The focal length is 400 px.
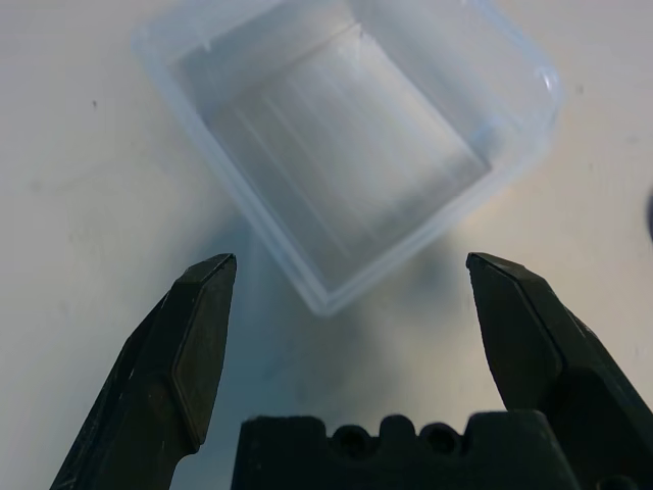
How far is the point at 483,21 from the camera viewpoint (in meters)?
0.198

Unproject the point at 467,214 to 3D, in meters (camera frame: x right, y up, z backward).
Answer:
(0.065, 0.012, -0.176)

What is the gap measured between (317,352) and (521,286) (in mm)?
89

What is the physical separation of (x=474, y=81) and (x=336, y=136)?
2.80 inches

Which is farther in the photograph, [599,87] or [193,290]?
[599,87]

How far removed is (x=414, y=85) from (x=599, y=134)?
0.087 meters

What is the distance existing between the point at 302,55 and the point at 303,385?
6.06 inches

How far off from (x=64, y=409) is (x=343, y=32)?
0.686ft

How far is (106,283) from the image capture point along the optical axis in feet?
0.565

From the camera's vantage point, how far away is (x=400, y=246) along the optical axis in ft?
0.568

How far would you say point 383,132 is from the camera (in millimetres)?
188

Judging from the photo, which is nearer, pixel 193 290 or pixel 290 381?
pixel 193 290

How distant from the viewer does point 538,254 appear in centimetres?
17.0

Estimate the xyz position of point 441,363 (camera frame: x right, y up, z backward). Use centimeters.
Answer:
(4.8, -4.8, -16.0)

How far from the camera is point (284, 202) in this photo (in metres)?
0.179

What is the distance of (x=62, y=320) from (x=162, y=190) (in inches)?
2.72

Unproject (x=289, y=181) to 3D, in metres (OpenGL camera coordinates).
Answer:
(-0.014, 0.028, -0.181)

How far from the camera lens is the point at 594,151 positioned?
0.594 ft

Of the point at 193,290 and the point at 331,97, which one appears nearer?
the point at 193,290

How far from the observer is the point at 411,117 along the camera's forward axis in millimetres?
189

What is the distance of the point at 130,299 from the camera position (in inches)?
6.69
